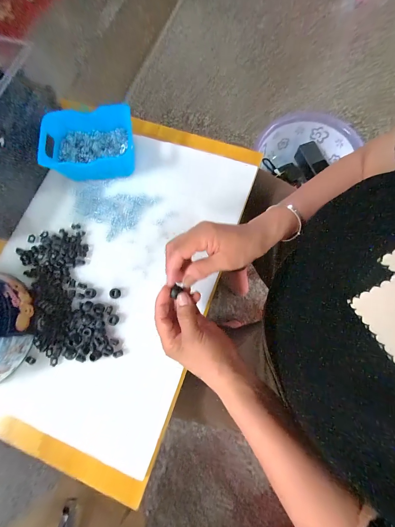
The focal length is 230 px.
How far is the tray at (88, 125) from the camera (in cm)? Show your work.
Edge pixels: (38, 143), (134, 143)
Physical size ≈ 16.6 cm
Size in pixels = 134 − 38 = 96 px
Depth = focal length × physical size / size in pixels = 230 × 16.6 / 96 = 39.8 cm
